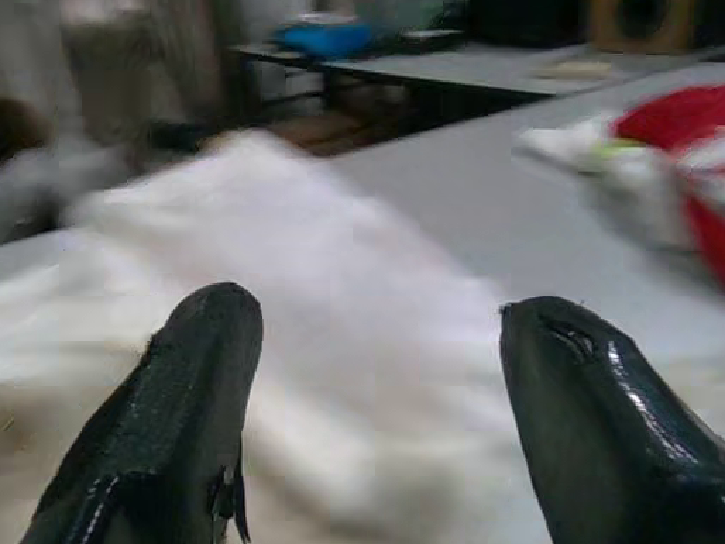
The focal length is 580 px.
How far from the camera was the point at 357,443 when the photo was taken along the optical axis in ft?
0.494

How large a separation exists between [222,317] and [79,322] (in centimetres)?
9.4

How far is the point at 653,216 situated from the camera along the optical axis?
1.502 ft

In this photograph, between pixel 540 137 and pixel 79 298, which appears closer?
pixel 79 298

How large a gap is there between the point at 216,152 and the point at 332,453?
154mm

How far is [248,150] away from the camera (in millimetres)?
251

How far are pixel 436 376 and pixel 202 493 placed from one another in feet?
0.342

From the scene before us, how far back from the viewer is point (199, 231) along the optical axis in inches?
8.43

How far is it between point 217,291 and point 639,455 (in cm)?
6.4

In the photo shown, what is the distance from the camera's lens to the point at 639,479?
6.2 cm

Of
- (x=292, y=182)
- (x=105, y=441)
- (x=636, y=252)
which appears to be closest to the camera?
(x=105, y=441)

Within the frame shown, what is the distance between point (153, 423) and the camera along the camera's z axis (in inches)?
2.47

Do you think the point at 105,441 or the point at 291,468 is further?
the point at 291,468

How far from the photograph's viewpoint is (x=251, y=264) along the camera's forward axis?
19.6cm

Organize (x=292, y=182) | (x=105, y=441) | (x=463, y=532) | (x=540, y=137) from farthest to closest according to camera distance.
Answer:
(x=540, y=137) > (x=292, y=182) > (x=463, y=532) > (x=105, y=441)

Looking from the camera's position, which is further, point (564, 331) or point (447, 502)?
point (447, 502)

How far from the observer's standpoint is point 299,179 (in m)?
0.229

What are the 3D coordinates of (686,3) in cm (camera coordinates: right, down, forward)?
(56.8, -47.3, 104.5)

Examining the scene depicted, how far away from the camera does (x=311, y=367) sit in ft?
0.549

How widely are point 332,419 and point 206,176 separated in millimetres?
126

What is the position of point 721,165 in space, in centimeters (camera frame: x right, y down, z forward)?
(24.5, -7.3, 40.8)

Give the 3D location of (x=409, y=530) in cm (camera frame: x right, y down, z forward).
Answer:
(1.1, 6.0, 13.3)
